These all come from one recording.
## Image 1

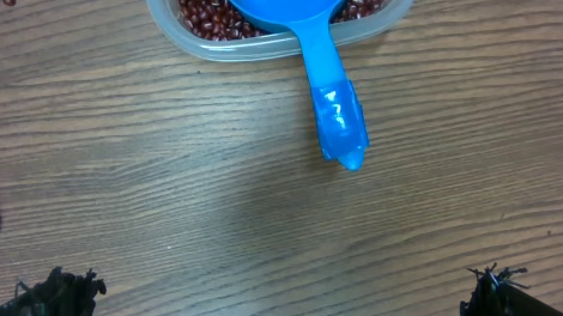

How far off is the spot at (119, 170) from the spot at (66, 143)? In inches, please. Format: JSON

{"answer_in": 1.7}

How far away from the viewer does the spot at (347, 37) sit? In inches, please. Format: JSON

{"answer_in": 8.8}

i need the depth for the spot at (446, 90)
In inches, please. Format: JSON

{"answer_in": 11.8}

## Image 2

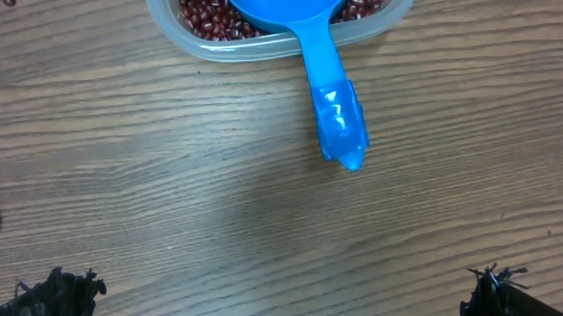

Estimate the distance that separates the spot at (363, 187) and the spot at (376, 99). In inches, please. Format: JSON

{"answer_in": 2.7}

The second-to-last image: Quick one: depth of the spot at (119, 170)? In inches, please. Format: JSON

{"answer_in": 11.4}

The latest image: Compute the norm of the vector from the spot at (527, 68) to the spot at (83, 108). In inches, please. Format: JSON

{"answer_in": 13.4}

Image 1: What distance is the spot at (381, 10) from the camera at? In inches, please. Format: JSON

{"answer_in": 8.8}

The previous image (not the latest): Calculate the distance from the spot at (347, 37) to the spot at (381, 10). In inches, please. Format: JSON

{"answer_in": 1.0}

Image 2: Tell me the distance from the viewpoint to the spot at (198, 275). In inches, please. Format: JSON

{"answer_in": 11.8}

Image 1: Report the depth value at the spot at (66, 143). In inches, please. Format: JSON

{"answer_in": 11.3}

